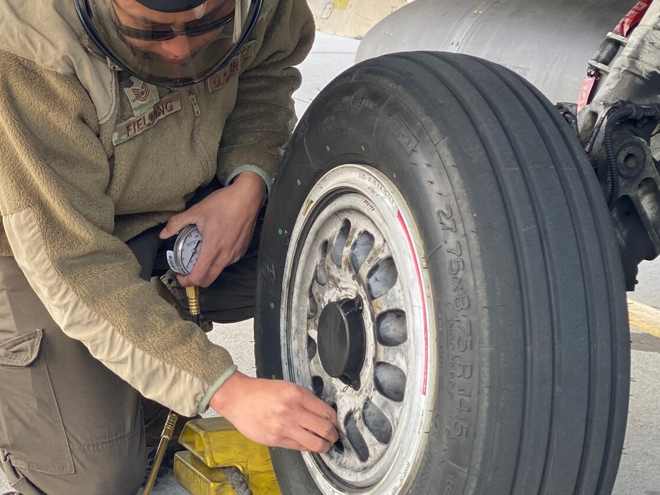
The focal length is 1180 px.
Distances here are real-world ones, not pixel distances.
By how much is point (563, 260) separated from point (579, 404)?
190 mm

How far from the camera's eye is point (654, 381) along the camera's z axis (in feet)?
9.81

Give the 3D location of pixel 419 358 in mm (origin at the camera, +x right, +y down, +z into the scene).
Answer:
(127, 157, 1686)

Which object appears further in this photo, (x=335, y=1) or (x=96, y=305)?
(x=335, y=1)

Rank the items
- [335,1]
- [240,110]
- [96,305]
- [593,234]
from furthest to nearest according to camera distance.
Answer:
[335,1]
[240,110]
[96,305]
[593,234]

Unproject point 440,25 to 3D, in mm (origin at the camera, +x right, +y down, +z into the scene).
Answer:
(318, -640, 3382)

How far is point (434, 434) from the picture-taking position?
5.34 ft

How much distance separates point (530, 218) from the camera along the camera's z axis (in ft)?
5.14

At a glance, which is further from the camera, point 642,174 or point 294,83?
point 294,83

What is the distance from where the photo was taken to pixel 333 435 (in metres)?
1.89

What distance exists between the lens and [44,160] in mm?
1881

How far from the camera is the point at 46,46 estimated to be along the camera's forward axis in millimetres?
1878

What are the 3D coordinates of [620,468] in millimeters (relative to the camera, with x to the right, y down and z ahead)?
(614, 466, 2511)

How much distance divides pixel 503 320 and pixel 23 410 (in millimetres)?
1021

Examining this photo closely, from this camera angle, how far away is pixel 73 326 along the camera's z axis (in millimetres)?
1899

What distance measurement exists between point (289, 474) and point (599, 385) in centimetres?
66

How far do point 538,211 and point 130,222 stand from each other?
3.05 feet

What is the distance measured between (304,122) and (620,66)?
53 cm

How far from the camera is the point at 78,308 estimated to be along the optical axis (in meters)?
1.88

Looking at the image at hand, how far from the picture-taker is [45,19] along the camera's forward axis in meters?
1.90

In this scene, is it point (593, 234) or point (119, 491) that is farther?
point (119, 491)

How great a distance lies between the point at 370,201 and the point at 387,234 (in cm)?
7

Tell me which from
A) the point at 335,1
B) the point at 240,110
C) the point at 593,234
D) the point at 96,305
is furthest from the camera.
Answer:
the point at 335,1
